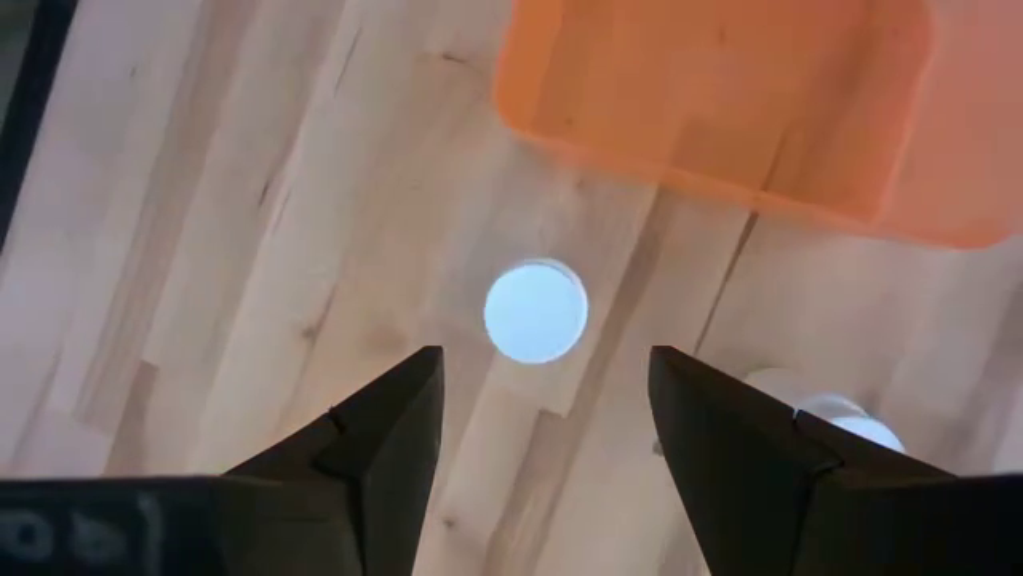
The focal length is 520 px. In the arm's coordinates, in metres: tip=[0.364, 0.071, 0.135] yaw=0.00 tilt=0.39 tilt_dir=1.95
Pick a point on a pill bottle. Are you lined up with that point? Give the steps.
Pill bottle: at (536, 312)
Going straight down, the gripper lands at: (569, 340)
Gap right in the picture: about -0.011 m
Gap up in the picture: about 0.009 m
Picture right, in the arm's axes = (cos(yaw), sin(yaw)) = (cos(0.00), sin(0.00)) = (1.000, 0.000)
Picture up, in the arm's axes = (-sin(yaw), cos(yaw)) = (0.000, 1.000)
Move = gap right * picture right + gap up * picture up = -0.011 * (1.000, 0.000) + 0.009 * (0.000, 1.000) = (-0.011, 0.009) m
New position = tip + move = (0.364, 0.071) + (-0.011, 0.009) = (0.353, 0.080) m
Distance to move = sqrt((-0.011)^2 + 0.009^2) = 0.014 m
Lined up (within 0.02 m)? 0.014 < 0.02, so yes
